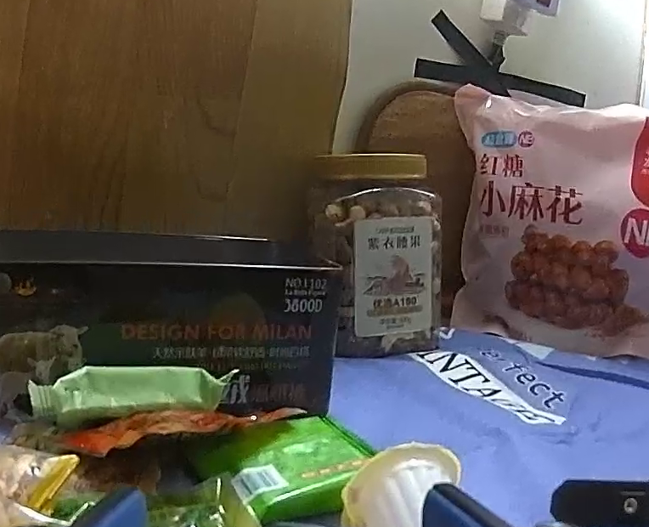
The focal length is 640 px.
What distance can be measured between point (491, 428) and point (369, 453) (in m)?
0.095

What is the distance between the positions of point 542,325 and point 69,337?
0.404 m

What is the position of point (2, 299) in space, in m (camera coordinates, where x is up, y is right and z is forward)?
(-0.014, -0.153, 0.274)

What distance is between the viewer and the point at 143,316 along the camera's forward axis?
0.996 feet

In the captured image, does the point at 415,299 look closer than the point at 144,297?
No

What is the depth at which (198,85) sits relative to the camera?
49.2 cm

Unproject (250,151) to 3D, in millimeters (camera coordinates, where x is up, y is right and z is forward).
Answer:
(95, -61, 526)

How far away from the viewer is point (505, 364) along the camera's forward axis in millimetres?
450

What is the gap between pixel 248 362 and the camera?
331mm

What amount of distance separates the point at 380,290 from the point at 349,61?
0.214m

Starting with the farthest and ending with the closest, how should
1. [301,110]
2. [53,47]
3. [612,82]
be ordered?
[612,82]
[301,110]
[53,47]

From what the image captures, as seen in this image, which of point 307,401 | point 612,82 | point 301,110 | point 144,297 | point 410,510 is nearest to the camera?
point 410,510

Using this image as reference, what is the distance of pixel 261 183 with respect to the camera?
1.762ft

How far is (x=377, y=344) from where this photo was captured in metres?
0.485

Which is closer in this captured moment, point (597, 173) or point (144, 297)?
point (144, 297)

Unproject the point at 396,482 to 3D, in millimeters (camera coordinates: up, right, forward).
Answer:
(-79, 27, 221)

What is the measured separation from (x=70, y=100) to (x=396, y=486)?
0.384 meters

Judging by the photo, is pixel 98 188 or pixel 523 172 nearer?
pixel 98 188

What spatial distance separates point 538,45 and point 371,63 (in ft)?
0.690

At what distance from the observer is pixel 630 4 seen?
0.686 meters

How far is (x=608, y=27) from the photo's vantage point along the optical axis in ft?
2.223

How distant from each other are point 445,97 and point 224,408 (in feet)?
1.274

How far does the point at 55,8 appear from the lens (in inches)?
16.84
